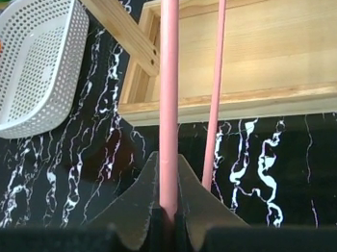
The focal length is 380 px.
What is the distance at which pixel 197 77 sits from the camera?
2.050 feet

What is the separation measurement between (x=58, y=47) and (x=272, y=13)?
1.583 ft

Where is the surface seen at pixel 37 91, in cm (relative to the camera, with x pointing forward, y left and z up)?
(80.6, 27.9, 7.4)

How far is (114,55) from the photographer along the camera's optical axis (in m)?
0.756

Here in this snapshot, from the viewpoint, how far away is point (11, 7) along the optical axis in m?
0.865

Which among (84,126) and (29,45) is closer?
(84,126)

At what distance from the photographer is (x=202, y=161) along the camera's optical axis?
0.557 meters

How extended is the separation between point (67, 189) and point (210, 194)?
591mm

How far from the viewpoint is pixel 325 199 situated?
18.03 inches

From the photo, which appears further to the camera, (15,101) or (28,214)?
(15,101)

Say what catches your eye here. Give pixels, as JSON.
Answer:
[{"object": "hanger", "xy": [168, 49]}]

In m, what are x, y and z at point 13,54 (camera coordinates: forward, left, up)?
(0.881, 0.363, 0.169)

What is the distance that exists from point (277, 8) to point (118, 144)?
1.147 ft

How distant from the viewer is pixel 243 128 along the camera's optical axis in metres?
0.551

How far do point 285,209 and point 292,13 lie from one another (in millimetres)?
314

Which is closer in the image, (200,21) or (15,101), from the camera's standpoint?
(200,21)

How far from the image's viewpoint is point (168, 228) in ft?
0.300

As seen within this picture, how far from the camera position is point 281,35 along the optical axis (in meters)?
0.584
